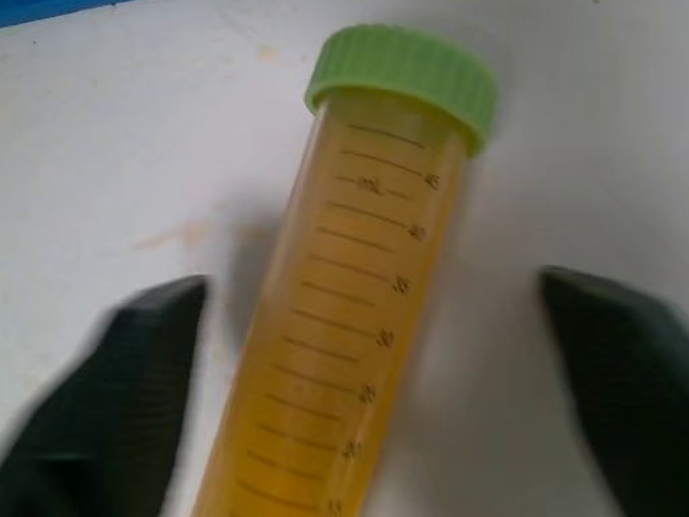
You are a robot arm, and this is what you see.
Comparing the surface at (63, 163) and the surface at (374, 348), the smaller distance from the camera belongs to the surface at (374, 348).
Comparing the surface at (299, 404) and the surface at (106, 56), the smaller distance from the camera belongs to the surface at (299, 404).
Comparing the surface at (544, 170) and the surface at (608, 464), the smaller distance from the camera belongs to the surface at (608, 464).
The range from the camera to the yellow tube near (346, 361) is 3.7 in.
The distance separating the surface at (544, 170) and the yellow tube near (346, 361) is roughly 2.3 in.
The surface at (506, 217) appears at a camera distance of 4.3 in.
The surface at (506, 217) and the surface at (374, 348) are 1.6 in apart.
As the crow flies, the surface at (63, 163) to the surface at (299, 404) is 3.7 in.
